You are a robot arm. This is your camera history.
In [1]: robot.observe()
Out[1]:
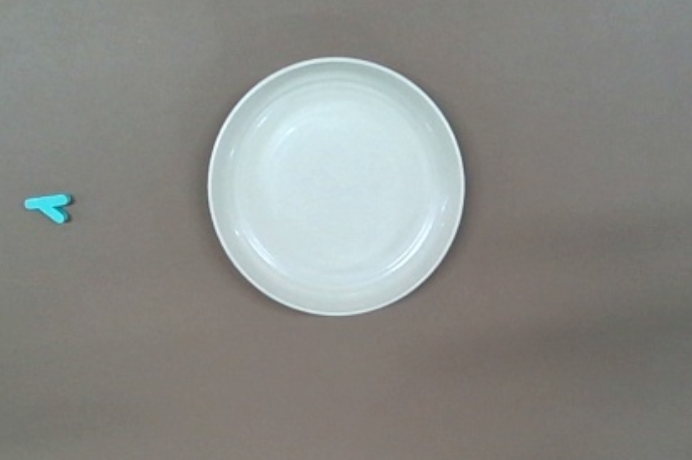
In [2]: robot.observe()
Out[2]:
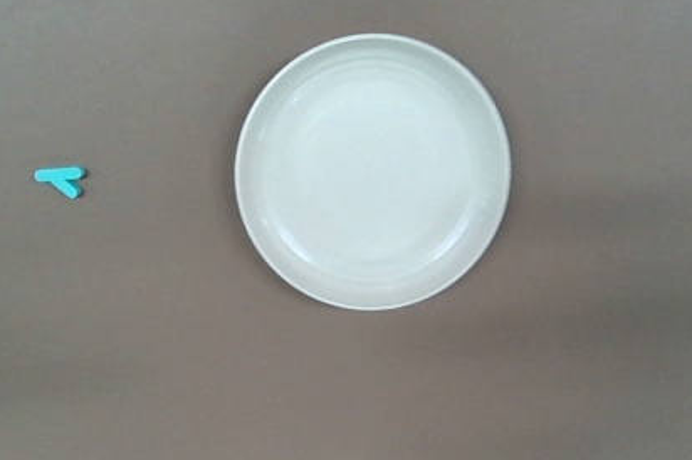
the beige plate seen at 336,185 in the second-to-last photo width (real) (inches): 8
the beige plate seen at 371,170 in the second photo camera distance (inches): 19
